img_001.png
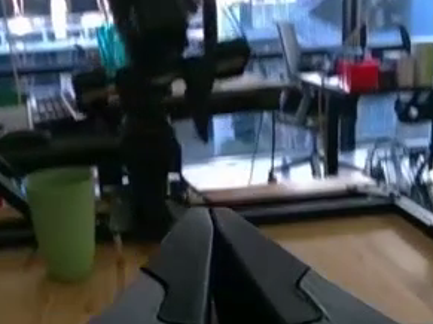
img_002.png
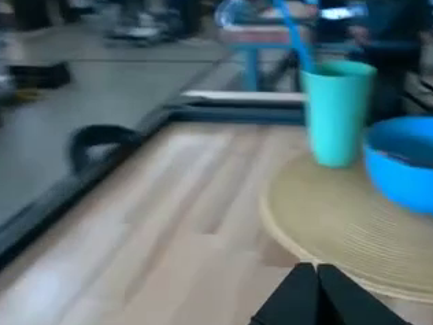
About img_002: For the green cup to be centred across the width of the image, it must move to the left.
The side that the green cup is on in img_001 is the left.
